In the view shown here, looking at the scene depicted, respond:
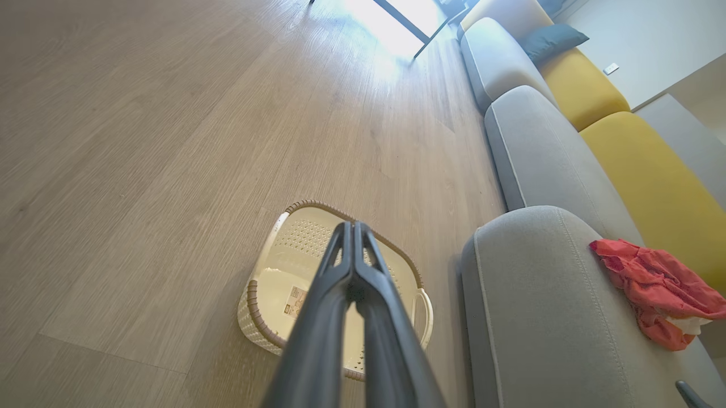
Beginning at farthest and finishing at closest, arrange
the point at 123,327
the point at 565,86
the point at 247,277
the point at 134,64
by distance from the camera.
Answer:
the point at 565,86
the point at 134,64
the point at 247,277
the point at 123,327

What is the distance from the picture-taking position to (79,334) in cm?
34.2

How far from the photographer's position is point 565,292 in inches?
21.26

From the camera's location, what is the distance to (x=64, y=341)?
330 millimetres

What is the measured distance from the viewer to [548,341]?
520 millimetres

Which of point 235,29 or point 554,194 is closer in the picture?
point 235,29

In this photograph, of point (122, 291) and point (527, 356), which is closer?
point (122, 291)

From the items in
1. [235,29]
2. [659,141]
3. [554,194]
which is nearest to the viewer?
[235,29]

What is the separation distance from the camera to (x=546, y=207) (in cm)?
67.6

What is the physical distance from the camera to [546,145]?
1220 mm

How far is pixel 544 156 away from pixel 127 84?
4.725ft

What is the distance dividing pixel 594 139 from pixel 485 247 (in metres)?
1.519

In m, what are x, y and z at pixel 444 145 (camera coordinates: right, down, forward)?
(0.389, -0.227, 1.267)

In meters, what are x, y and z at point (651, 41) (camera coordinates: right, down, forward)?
(2.223, -1.170, 1.962)

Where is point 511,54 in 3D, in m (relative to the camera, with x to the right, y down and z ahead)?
(1.028, -0.956, 1.846)

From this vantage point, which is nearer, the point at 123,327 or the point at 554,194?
the point at 123,327

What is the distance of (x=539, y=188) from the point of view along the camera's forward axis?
113.5 centimetres

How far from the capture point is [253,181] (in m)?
0.611

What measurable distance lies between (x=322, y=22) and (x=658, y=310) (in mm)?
1380

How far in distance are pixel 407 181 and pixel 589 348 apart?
62.5 cm

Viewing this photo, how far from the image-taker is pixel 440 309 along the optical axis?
73.8cm

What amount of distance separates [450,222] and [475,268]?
250 mm
